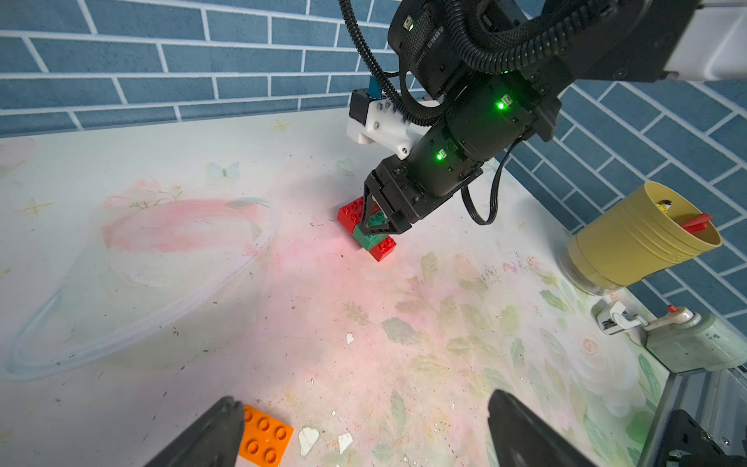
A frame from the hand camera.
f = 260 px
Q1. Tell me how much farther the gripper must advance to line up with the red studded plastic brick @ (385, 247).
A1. Approx. 257 millimetres.

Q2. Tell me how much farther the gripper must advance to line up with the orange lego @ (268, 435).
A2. Approx. 69 millimetres.

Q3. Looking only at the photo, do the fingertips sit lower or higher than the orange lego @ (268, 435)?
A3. In the photo, the fingertips appear higher than the orange lego @ (268, 435).

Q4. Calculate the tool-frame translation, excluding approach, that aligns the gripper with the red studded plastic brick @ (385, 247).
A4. Go 27 millimetres right and 70 millimetres down.

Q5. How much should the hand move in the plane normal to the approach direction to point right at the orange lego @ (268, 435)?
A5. It's 81 millimetres left and 141 millimetres down.

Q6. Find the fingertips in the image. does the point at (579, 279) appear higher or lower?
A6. The point at (579, 279) is higher in the image.

